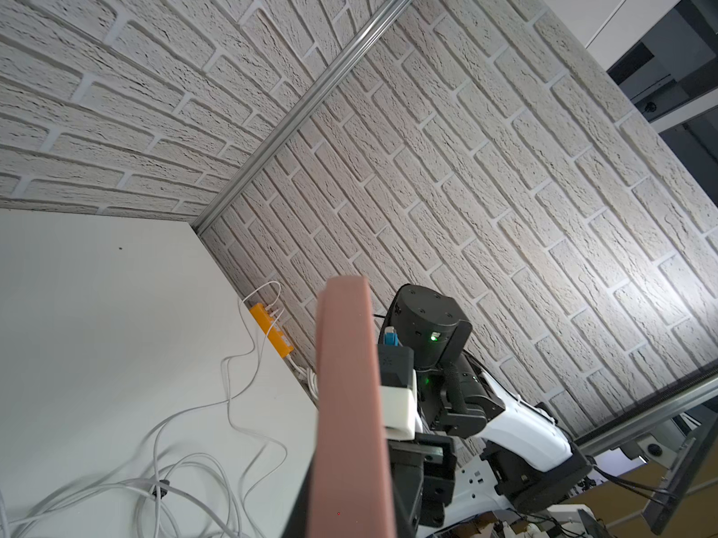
**From where this photo was taken, how far away is the spot at pixel (112,301)?
[1] 496 mm
[2] 1946 mm
[3] 983 mm**
1

**Which of the two, the spot at pixel (501,426) or the spot at pixel (488,171), is further from the camera?
[1] the spot at pixel (501,426)
[2] the spot at pixel (488,171)**
2

**Distance of the spot at pixel (579,478) from the lens?
[1] 648 mm
[2] 405 mm**
2

